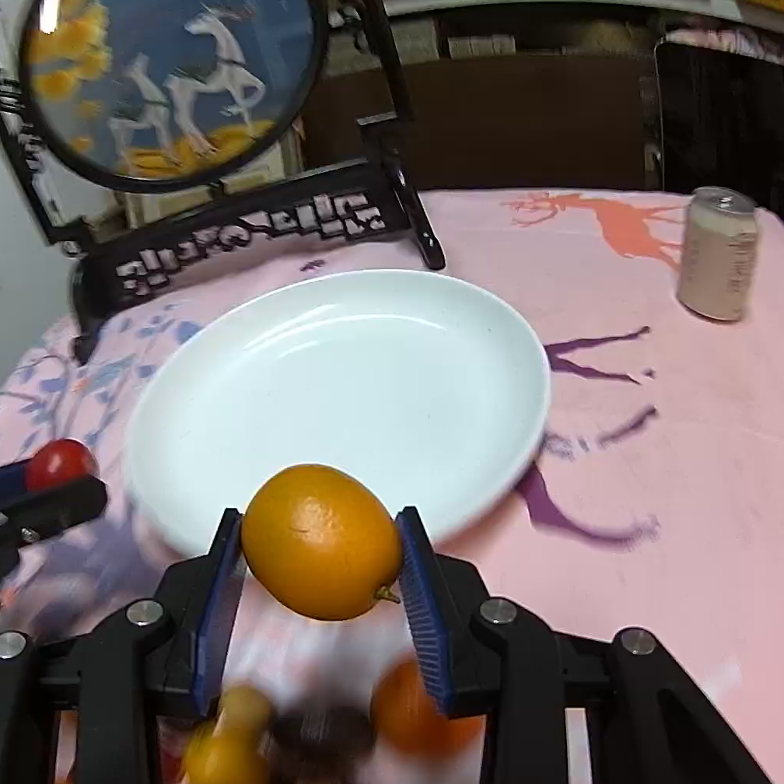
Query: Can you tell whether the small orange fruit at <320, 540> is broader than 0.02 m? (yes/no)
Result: Yes
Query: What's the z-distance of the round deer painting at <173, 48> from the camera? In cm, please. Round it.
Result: 34 cm, roughly.
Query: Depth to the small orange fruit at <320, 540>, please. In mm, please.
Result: Close to 100 mm.
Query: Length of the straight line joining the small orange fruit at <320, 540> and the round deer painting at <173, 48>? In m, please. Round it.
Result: About 0.45 m apart.
